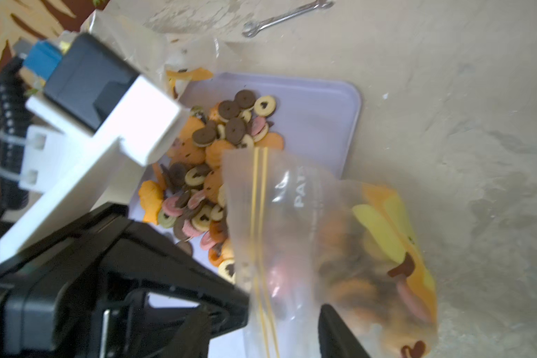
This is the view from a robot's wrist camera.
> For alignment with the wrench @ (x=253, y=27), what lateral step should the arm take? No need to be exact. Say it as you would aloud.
Left: nineteen millimetres
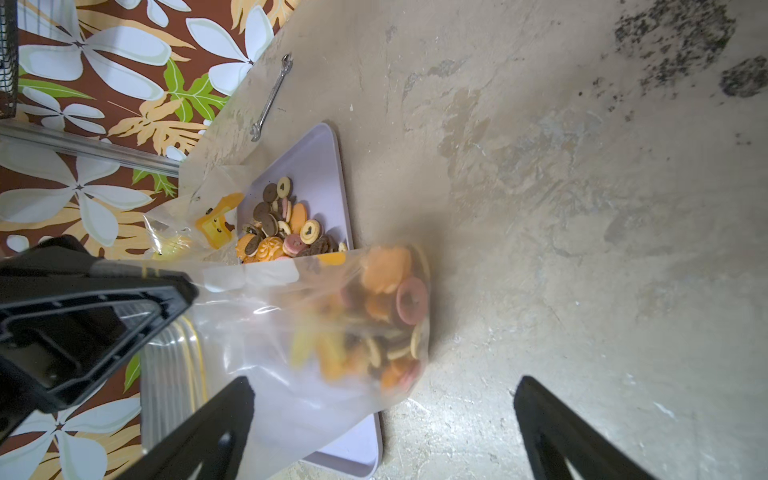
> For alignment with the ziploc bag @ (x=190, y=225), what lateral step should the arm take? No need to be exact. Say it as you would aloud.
Left: two hundred sixty-two millimetres
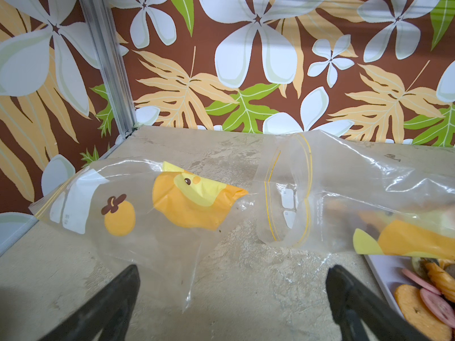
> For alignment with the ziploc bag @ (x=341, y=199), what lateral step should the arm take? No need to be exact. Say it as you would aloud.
Right: one hundred six millimetres
